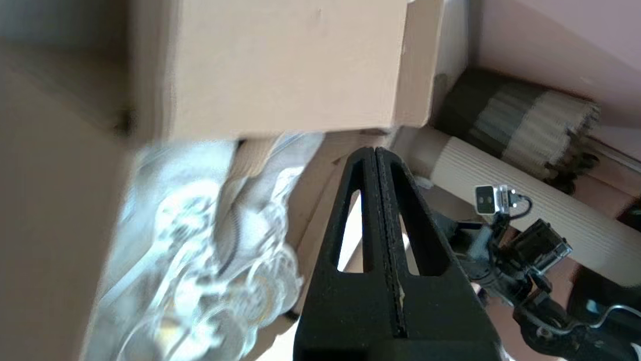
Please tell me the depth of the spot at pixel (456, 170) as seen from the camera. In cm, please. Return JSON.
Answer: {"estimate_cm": 125.5}
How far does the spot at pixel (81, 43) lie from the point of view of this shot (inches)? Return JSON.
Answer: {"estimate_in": 9.2}
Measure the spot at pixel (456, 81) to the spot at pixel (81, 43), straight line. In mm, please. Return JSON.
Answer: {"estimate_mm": 1443}
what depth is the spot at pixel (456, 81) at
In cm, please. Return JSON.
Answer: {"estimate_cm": 147.2}
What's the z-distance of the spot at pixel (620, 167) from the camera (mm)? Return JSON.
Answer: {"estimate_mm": 1213}
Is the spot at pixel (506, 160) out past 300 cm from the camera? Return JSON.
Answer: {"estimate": false}
